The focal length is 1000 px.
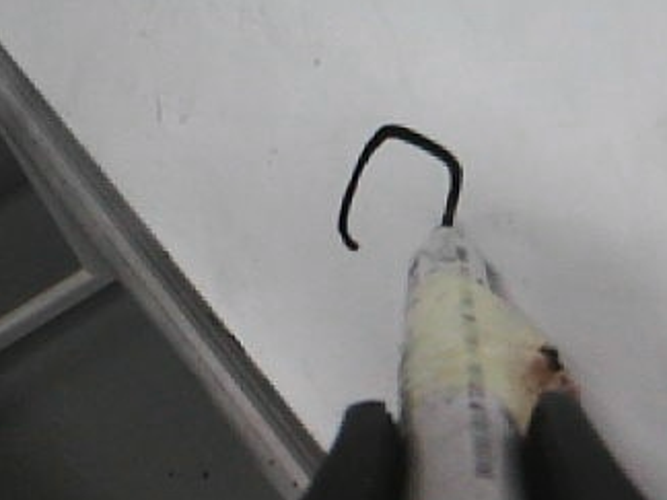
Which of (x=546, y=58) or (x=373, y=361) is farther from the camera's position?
(x=373, y=361)

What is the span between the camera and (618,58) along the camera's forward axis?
0.557 feet

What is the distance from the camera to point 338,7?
0.217 meters

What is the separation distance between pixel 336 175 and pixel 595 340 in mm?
73

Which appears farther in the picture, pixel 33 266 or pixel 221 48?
pixel 33 266

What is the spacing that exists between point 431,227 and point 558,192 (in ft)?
0.113

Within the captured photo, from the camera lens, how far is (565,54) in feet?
0.583

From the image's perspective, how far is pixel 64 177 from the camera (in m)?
0.309

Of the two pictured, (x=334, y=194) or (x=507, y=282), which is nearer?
(x=507, y=282)

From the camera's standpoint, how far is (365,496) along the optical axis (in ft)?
0.301

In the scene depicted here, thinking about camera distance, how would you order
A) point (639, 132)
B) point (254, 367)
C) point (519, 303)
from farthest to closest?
point (254, 367) > point (519, 303) > point (639, 132)

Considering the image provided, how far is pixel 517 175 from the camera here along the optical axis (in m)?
0.191

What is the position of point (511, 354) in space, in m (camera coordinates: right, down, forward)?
(0.023, 0.013, 0.128)

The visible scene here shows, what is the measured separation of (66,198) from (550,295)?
0.169 metres

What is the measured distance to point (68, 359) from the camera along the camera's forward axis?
1.257 meters

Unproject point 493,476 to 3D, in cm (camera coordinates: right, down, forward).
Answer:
(1.5, 2.2, 9.6)

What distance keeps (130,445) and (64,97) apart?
0.946 metres

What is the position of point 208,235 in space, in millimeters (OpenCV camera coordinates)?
(-32, -4, 269)

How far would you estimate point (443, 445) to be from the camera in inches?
3.97

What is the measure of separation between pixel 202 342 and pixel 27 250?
1105mm

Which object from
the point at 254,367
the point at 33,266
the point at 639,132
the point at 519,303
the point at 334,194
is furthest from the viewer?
the point at 33,266

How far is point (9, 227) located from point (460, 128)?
122.7 cm

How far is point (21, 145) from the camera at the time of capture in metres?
0.323
